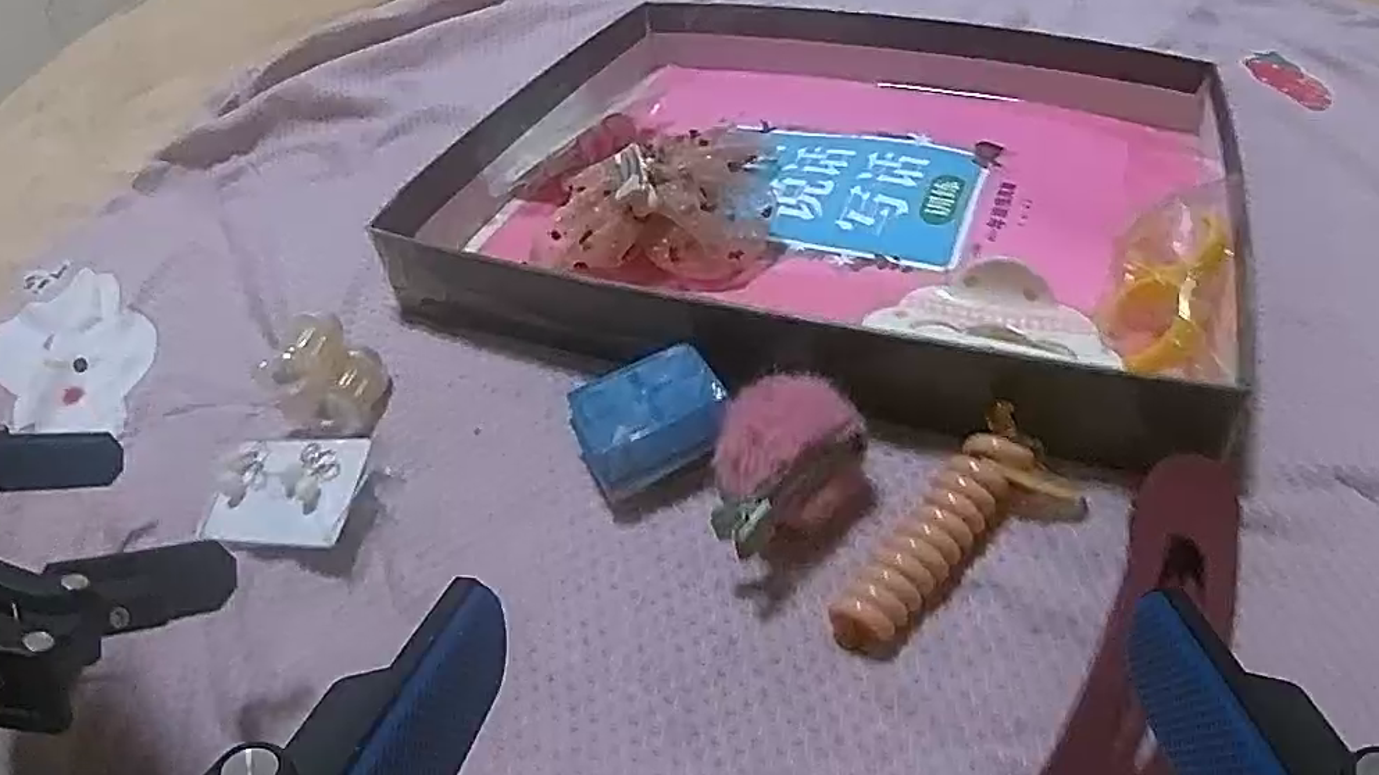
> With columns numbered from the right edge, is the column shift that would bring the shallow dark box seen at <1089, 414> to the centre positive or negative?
positive
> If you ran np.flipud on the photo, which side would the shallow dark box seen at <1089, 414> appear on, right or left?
right
